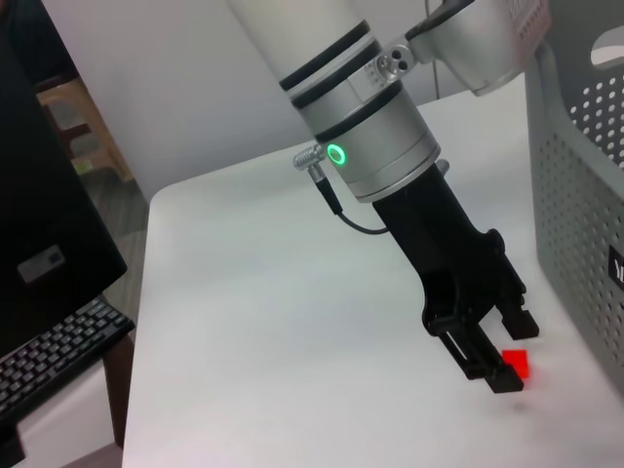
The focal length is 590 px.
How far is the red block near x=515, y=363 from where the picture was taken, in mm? 375
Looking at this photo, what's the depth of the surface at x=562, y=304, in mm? 414
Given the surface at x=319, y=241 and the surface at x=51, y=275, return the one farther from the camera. surface at x=51, y=275
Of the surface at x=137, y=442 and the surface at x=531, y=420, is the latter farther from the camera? Nope.
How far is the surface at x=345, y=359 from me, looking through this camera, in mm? 429
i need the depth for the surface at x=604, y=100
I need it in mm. 417
